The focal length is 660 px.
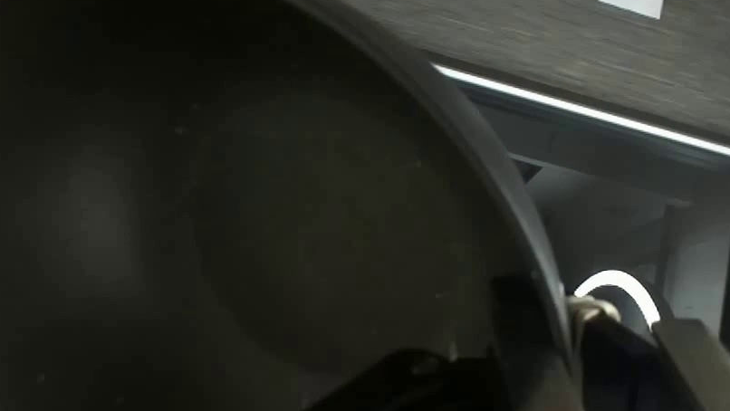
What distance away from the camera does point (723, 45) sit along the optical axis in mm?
2500

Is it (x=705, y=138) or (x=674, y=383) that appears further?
(x=705, y=138)

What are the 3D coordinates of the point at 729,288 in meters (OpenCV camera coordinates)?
(1.405, 0.319, 2.452)

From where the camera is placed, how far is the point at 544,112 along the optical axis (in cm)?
246.4

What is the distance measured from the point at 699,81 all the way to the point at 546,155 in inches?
25.70

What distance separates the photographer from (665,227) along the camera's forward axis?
2503mm

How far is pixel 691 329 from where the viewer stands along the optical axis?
118 millimetres

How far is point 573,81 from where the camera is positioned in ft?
7.98

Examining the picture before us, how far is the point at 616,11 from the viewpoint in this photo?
2476 millimetres

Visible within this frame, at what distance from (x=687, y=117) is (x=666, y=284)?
2.126 ft

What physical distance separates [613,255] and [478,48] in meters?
0.95

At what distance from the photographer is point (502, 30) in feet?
7.99

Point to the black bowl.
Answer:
(196, 198)

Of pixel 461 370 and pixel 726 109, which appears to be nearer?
pixel 461 370

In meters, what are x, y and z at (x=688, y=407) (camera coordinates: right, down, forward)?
(0.048, 0.030, 0.095)

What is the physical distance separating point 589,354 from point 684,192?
2656 mm

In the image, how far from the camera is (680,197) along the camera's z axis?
2504mm
